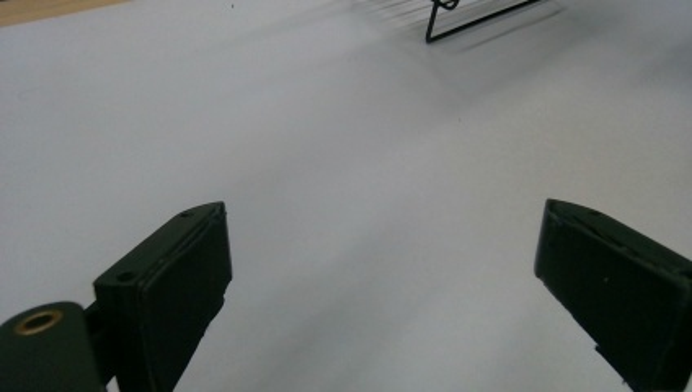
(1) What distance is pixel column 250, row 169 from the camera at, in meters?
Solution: 0.215 m
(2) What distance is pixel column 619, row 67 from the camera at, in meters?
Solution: 0.319 m
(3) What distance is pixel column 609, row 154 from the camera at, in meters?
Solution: 0.247 m
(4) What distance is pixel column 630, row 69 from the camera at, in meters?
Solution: 0.319 m
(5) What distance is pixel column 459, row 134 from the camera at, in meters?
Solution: 0.248 m
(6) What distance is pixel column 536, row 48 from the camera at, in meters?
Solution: 0.329 m
